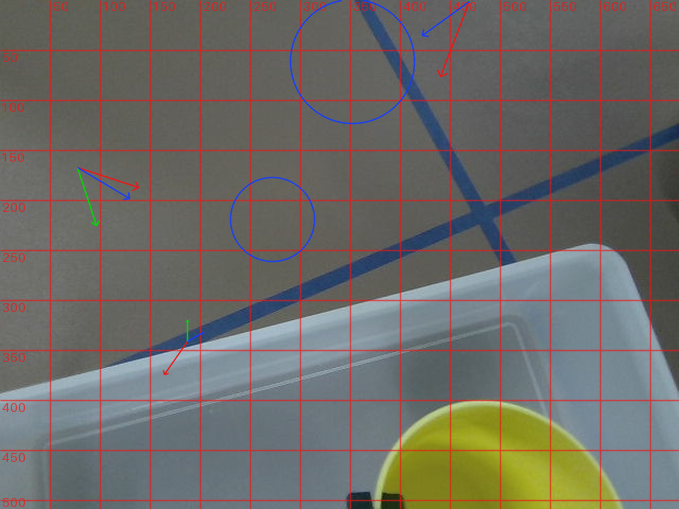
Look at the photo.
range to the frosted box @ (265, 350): 22.3 cm
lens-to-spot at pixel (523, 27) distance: 36.7 cm
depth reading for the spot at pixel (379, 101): 34.9 cm
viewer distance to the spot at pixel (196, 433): 28.4 cm
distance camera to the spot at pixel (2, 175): 33.5 cm
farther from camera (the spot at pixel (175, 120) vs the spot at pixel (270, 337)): The spot at pixel (175, 120)
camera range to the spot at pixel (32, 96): 35.4 cm
